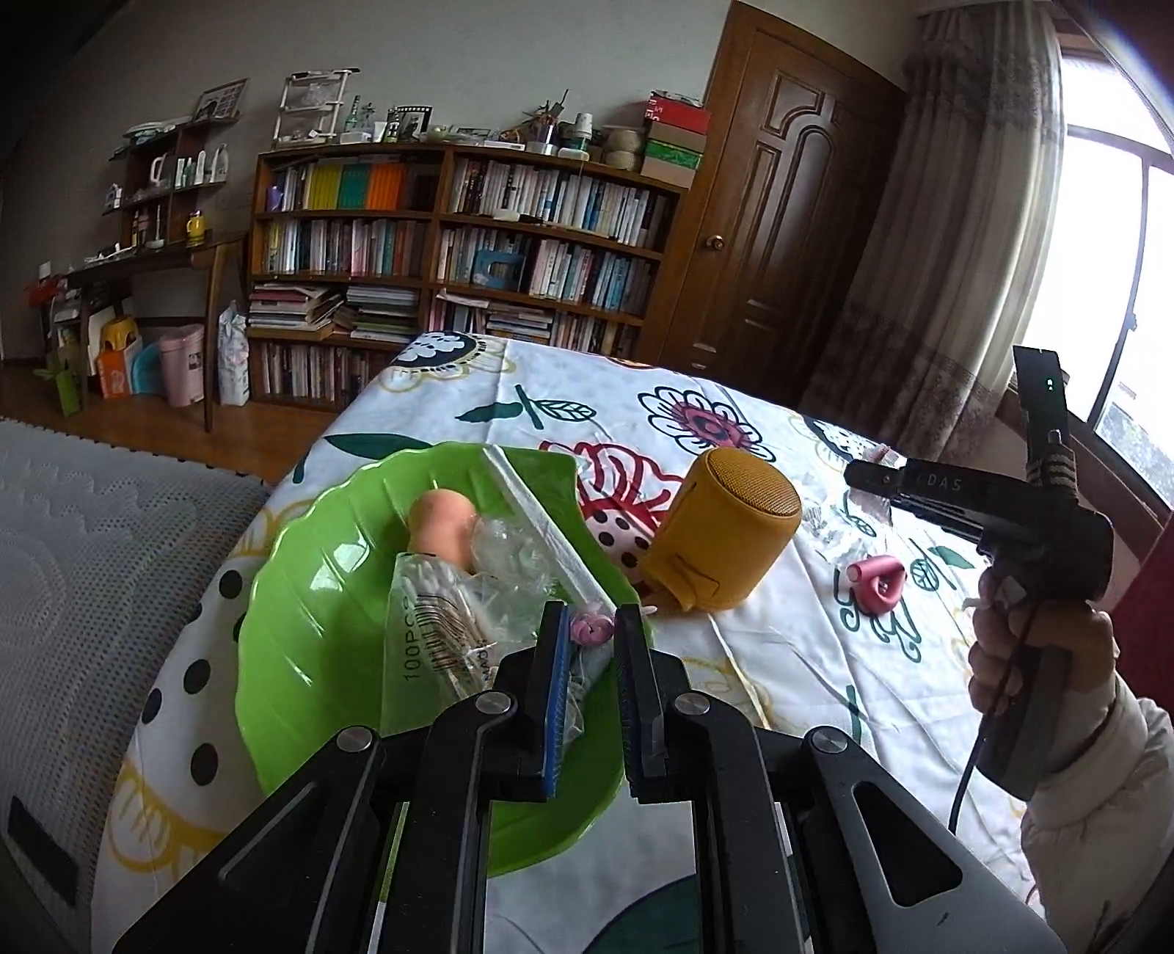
Pushing the pink foam curler at <877, 583> to the green plate at <308, 601> moves it, in depth from the camera, closer
To reach the yellow speaker at <723, 539>, the white strip at <535, 529> would have to move horizontally in the image, toward the right.
In this photo, the way the pink foam curler at <877, 583> must go, left or right, to reach the white strip at <535, 529> is left.
The pink foam curler at <877, 583>, when compared with the green plate at <308, 601> in the photo, sits on the right.
